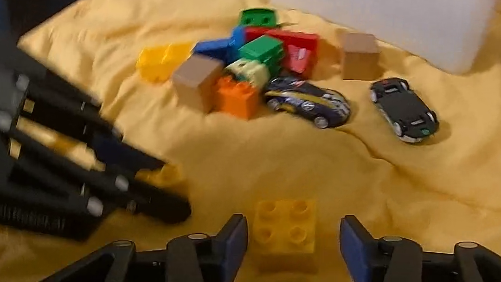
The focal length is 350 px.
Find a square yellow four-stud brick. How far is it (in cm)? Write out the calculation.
Position in the image: (284, 228)
Edge pixels: (283, 199), (283, 272)
Apparent span = 272 - 199 = 73 px
True span: about 3.7 cm
Depth = focal length * true span / apparent span = 350 * 3.7 / 73 = 17.7 cm
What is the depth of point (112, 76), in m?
0.278
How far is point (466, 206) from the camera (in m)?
0.184
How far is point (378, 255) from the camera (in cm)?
9.7
